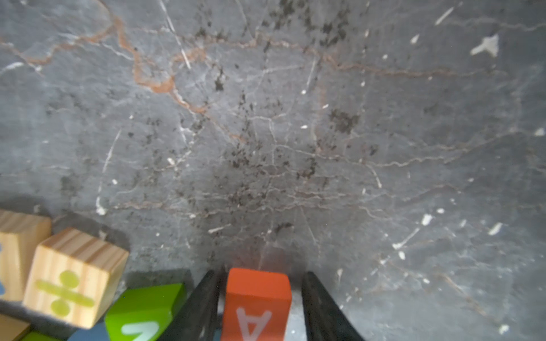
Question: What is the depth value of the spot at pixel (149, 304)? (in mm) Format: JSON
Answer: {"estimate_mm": 87}

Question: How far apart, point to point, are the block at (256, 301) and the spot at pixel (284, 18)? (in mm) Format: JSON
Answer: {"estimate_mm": 109}

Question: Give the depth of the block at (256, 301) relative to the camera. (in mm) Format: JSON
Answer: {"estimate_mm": 82}

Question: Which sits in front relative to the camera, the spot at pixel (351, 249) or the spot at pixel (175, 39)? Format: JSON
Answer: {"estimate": "spot at pixel (175, 39)"}

